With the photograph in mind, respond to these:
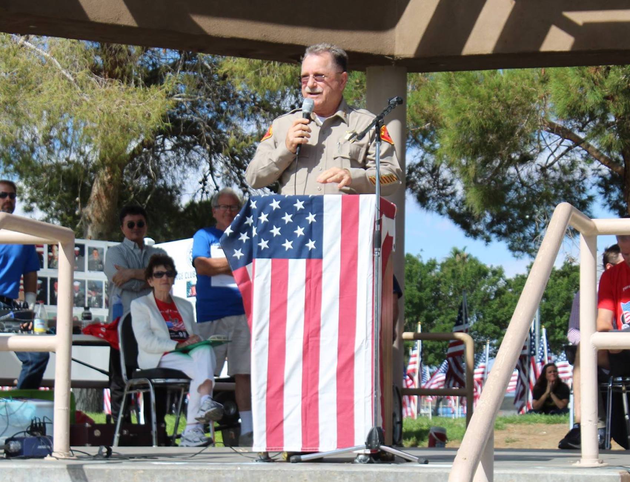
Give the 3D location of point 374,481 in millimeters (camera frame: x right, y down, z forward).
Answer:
(208, 836, 6107)

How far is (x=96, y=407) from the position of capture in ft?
91.1

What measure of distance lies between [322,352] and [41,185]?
65.2 feet

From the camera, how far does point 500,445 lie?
779 inches

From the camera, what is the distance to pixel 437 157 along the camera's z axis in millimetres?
25027

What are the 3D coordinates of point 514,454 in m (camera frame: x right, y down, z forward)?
(0.97, 1.04, 8.52)

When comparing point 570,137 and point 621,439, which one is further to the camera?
point 570,137

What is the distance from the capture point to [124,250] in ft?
43.1

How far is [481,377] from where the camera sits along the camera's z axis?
118 ft

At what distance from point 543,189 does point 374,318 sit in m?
17.5

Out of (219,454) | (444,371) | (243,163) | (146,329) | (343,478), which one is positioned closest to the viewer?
(343,478)

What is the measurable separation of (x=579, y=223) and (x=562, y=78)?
14544 mm

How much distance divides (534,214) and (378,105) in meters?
13.2

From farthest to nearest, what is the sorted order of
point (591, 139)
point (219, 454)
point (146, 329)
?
1. point (591, 139)
2. point (146, 329)
3. point (219, 454)

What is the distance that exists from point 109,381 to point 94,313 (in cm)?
753

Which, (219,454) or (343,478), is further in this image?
(219,454)

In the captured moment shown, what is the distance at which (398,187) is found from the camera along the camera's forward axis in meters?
8.44

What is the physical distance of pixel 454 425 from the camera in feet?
84.0

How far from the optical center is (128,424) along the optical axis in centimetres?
1155

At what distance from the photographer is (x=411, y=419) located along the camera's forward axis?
2893 cm

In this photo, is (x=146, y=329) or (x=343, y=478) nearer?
(x=343, y=478)

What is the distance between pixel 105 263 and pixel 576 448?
444 cm

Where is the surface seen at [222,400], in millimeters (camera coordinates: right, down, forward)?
(-723, 1253, 13806)
